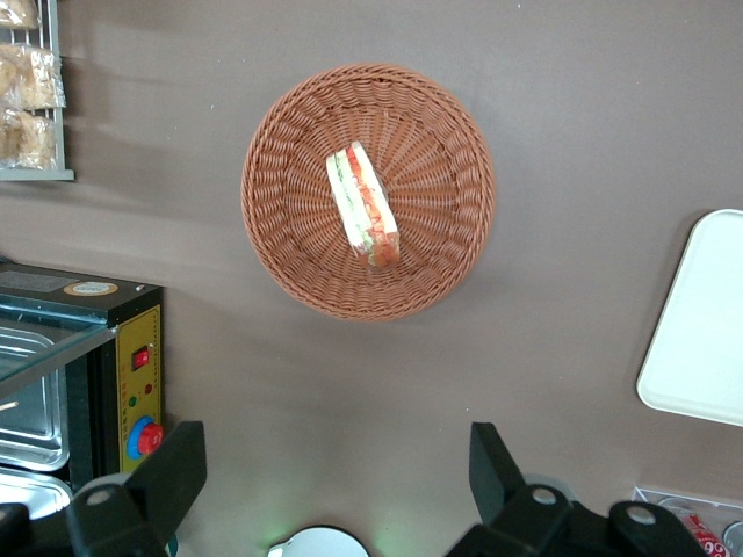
Is the separation between the sandwich near (362, 205) and the tool tip below 6 inches? Answer yes or no.
No.
L/R offset to the round reddish-brown wicker basket near (279, 232) from the tips?
Relative to the jaws, the side-to-side position of the round reddish-brown wicker basket near (279, 232) is 4 inches left.
tcp to the round reddish-brown wicker basket near (279, 232) along the approach axis, how far
The remaining forward travel before the fingers are even with the round reddish-brown wicker basket near (279, 232) is 16 inches.
The round reddish-brown wicker basket near (279, 232): how far above or below the gripper axis, as the wrist camera sees it?
From the hand camera's perspective, the round reddish-brown wicker basket near (279, 232) is offset from the gripper centerline by 2 inches up.
